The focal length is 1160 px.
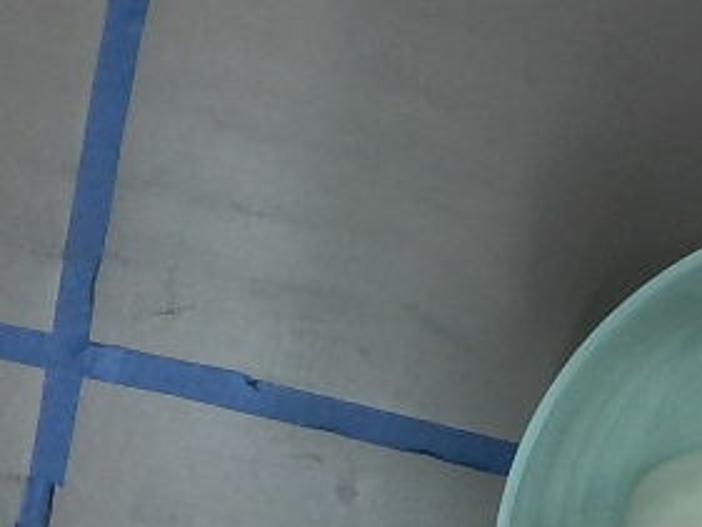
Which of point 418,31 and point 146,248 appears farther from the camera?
point 146,248

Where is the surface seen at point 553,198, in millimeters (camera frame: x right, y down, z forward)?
(53, -17, 297)

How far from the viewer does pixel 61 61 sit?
1.027 ft

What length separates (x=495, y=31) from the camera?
0.292m

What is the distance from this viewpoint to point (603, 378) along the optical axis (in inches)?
11.39

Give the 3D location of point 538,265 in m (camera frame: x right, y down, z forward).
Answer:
(0.049, 0.001, 0.301)

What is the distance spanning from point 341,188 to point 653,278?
0.086 m

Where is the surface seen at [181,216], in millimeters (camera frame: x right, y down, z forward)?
(-44, -13, 315)

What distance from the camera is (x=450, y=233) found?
11.95 inches

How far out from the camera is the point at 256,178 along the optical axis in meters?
0.310

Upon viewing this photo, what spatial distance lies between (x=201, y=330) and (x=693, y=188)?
0.448ft

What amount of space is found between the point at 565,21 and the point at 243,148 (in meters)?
0.090

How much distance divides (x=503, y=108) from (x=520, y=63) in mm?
12

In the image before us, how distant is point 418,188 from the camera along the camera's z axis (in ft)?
0.994

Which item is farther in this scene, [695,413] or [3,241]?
[3,241]

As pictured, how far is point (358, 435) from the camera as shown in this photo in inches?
12.50

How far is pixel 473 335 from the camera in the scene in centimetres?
30.7

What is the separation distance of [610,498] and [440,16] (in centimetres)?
13.5

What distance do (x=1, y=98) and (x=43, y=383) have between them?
7.7cm

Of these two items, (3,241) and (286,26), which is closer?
(286,26)

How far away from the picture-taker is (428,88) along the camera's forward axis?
0.298m
